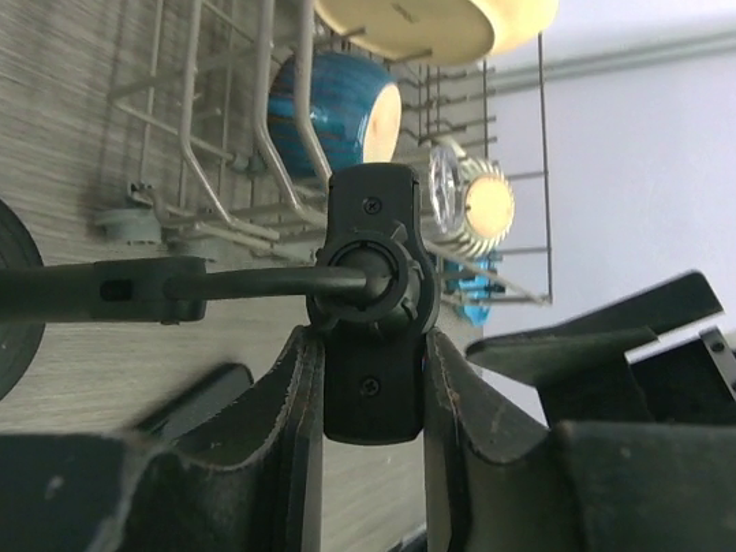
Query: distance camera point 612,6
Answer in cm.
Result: ~78.4 cm
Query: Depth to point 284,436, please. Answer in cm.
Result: ~7.3 cm
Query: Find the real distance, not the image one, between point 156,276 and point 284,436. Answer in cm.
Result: ~9.0 cm
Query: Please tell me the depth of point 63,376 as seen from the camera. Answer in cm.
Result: ~26.9 cm
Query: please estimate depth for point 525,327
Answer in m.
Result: ~0.915 m
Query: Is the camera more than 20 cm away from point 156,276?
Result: no
